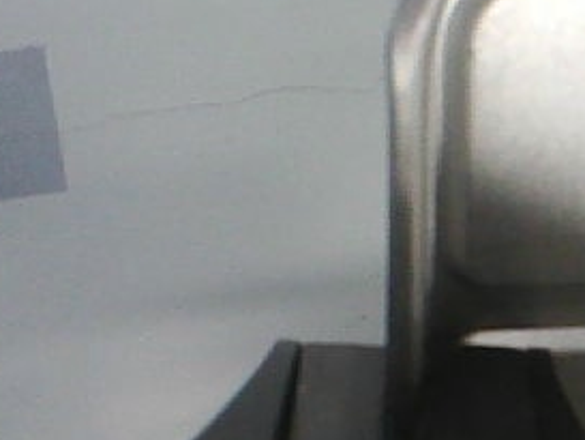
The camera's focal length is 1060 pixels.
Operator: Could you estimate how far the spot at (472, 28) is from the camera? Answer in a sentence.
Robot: That's 111 mm.
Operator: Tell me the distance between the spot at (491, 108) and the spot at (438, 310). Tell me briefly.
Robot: 22 mm
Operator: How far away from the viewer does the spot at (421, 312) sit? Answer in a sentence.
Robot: I'd say 108 mm.
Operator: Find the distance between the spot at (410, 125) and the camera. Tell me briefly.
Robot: 107 mm, roughly.
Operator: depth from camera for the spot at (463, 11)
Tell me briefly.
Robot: Estimated at 109 mm.
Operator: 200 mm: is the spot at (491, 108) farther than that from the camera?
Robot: No.
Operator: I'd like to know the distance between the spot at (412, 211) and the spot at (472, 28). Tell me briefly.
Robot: roughly 20 mm
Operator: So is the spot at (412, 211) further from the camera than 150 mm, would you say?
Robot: No.
